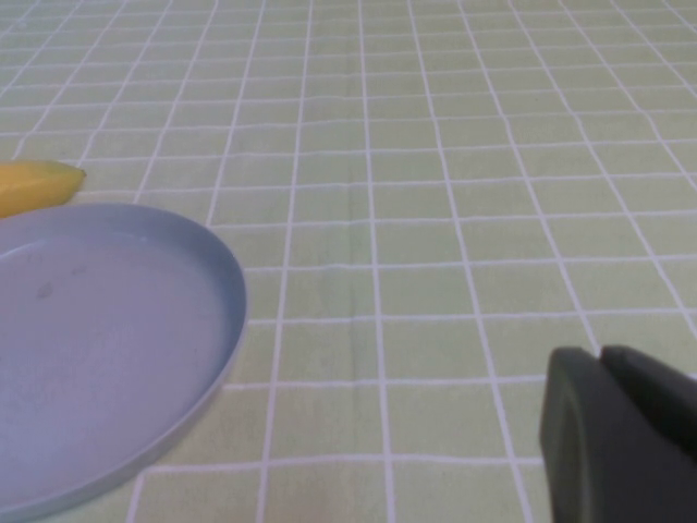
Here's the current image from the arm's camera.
**Question:** Where along the depth axis is the point at 401,442, counting from the camera?
(a) 26.9 centimeters (b) 46.1 centimeters
**Answer:** a

**Question:** Which of these two is further from the camera: the point at 463,51, the point at 36,440?
(a) the point at 36,440 (b) the point at 463,51
**Answer:** b

**Question:** Say how far the point at 407,408 is from the point at 401,442. Give it in centimeters.
**Answer:** 1.8 centimeters.

**Question:** please estimate depth for the point at 354,345
(a) 31.0 centimeters (b) 48.8 centimeters (c) 19.7 centimeters
**Answer:** a

**Question:** Compare the depth of the point at 394,226 and the point at 407,408. Which is farther?
(a) the point at 394,226 (b) the point at 407,408
**Answer:** a

**Question:** Could you estimate how far the point at 688,410 is from the camera?
(a) 9.1 centimeters (b) 2.1 centimeters (c) 4.3 centimeters (d) 19.2 centimeters
**Answer:** a

